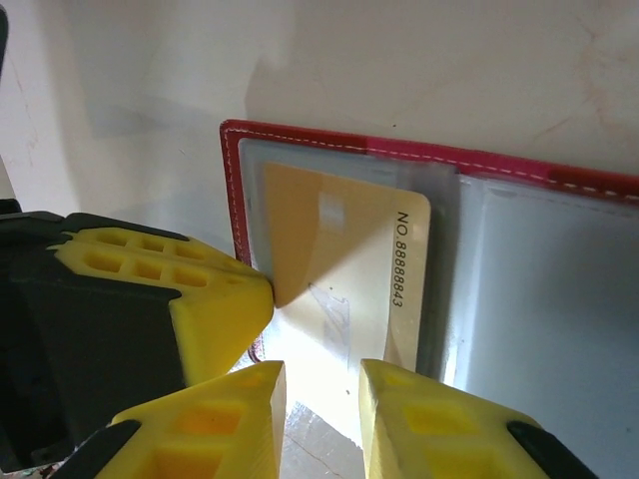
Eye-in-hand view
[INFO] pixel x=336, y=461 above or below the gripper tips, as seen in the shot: Below
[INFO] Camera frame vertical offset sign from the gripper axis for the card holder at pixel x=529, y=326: Up
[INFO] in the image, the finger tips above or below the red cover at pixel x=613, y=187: Below
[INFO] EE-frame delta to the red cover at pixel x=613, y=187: Right 48 mm, up 51 mm, back 7 mm
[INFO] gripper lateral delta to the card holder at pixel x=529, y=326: Right 41 mm
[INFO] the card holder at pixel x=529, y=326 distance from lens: 78 mm
